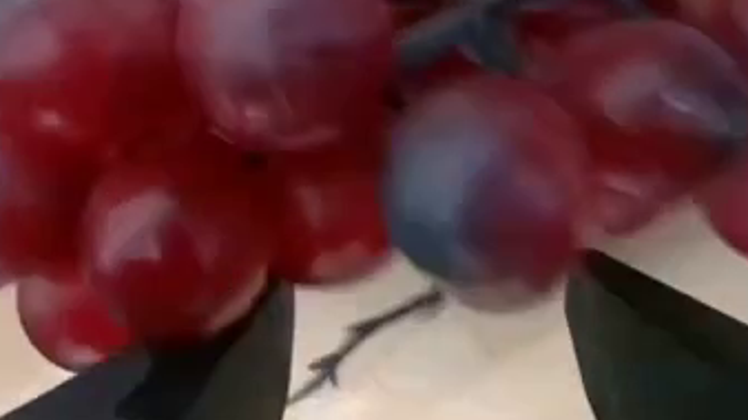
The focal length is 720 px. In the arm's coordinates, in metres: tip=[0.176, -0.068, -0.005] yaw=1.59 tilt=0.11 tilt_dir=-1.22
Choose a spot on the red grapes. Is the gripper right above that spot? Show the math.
Red grapes: pixel (310, 93)
Going straight down, the gripper lands at: (428, 278)
Gap right in the picture ≈ -0.011 m
Gap up in the picture ≈ 0.039 m
Picture right, in the arm's axes = (cos(yaw), sin(yaw)) = (cos(1.59), sin(1.59)) = (-0.019, 1.000)
Picture up, in the arm's axes = (-sin(yaw), cos(yaw)) = (-1.000, -0.019)
Move = gap right × picture right + gap up × picture up = -0.011 × (-0.019, 1.000) + 0.039 × (-1.000, -0.019) = (-0.039, -0.012) m
New position = tip + move = (0.176, -0.068) + (-0.039, -0.012) = (0.137, -0.080) m
Distance to move = √((-0.039)² + (-0.012)²) = 0.041 m
Lined up (within 0.02 m)? 0.041 ≥ 0.02, so no
